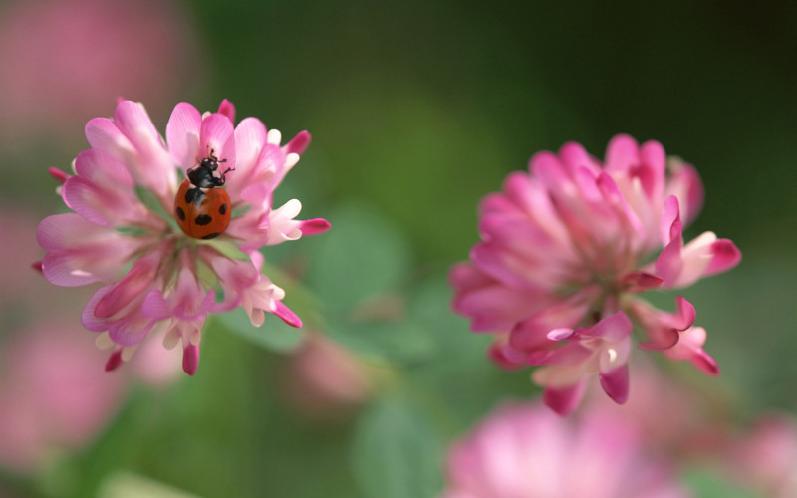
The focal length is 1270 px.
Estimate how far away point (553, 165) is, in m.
0.11
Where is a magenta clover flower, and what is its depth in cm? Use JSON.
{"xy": [152, 236], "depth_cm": 10.0}
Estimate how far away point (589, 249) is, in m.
0.11
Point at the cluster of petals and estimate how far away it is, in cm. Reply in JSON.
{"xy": [590, 266], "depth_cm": 10.7}
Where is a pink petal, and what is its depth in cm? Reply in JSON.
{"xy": [83, 250], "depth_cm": 9.7}
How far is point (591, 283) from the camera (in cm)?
10.7
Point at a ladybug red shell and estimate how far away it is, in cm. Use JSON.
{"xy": [203, 201], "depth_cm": 9.4}
